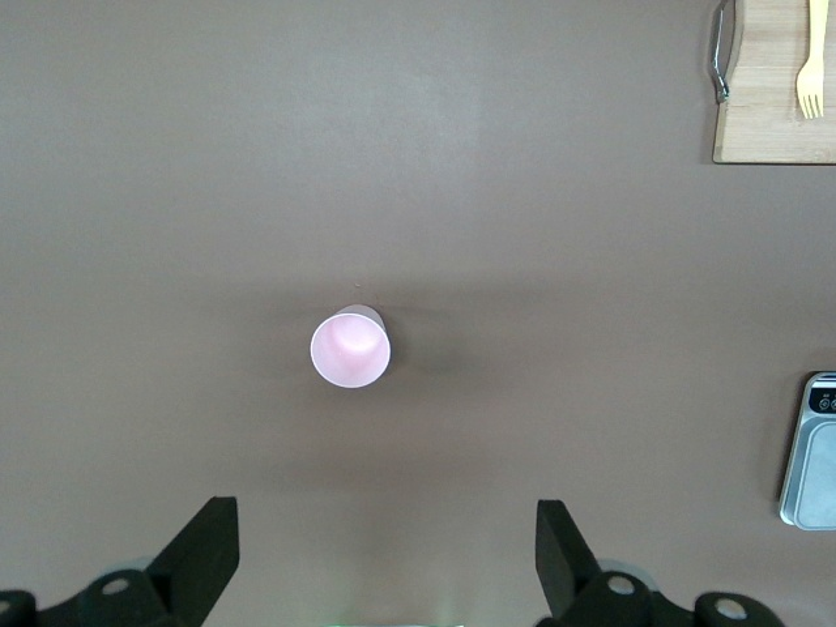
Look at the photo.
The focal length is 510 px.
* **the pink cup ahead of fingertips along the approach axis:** 15.6 inches
